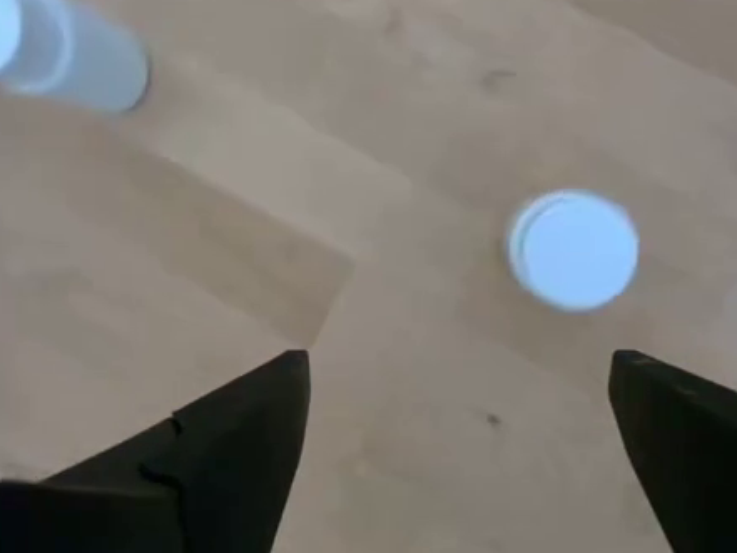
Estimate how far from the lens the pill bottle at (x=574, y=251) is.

About 174 mm from the camera.

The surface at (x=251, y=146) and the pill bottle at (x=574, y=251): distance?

The distance is about 160 mm.

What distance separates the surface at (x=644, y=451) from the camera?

Approximately 89 mm.

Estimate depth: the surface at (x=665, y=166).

Approximately 228 mm.

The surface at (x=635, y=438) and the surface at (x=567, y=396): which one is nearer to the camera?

That's the surface at (x=635, y=438).

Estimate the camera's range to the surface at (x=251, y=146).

262 mm or so.

